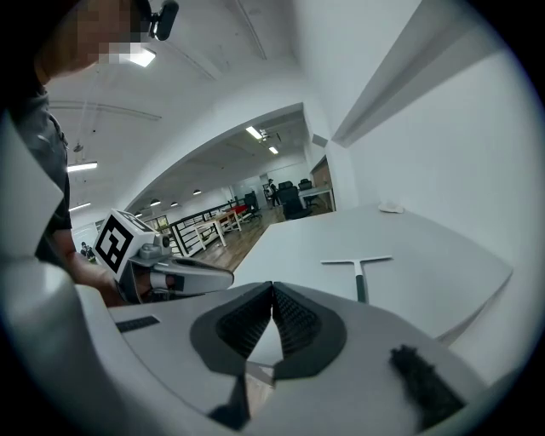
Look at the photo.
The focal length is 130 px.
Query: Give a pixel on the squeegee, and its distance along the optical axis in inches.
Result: (358, 267), 13 in
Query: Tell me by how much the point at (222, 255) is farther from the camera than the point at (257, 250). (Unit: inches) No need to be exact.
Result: 78 in
